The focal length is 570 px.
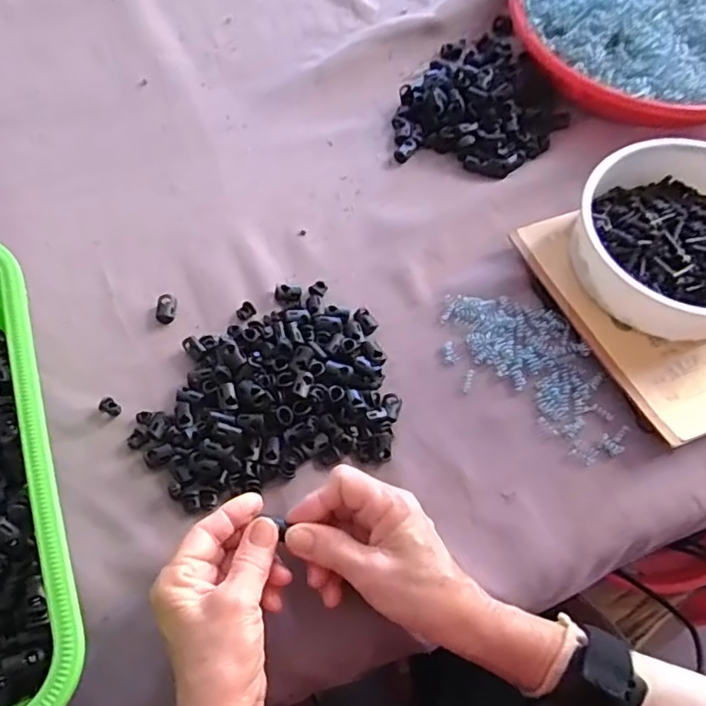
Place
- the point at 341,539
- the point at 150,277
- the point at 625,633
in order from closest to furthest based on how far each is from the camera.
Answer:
the point at 341,539 → the point at 150,277 → the point at 625,633

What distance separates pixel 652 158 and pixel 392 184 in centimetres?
21.0

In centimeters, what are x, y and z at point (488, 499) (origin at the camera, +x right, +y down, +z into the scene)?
(9.2, 10.3, 39.4)

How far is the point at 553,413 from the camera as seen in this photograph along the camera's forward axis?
432 millimetres

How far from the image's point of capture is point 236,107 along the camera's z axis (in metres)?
0.556

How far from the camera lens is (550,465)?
0.409m

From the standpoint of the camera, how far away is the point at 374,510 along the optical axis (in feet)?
1.017

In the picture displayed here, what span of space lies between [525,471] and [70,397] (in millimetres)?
321

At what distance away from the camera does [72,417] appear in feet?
1.234

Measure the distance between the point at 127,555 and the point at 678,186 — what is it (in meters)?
0.518

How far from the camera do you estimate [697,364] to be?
1.518 feet

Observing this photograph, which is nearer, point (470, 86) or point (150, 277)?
point (150, 277)

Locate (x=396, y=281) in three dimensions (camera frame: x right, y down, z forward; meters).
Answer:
(0.032, -0.052, 0.480)

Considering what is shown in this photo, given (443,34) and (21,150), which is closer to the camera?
(21,150)

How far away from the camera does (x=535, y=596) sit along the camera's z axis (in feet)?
1.209

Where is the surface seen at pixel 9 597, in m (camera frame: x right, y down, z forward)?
(-0.178, 0.126, 0.264)

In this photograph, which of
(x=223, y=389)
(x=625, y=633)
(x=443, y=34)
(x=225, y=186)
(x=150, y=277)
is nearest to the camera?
(x=223, y=389)

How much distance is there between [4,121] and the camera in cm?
51.4

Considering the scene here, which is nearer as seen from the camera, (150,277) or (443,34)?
(150,277)

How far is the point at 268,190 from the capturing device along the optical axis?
0.515 meters

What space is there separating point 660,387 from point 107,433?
15.66 inches

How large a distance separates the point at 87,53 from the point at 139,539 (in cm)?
48.0

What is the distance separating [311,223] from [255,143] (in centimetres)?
9.8
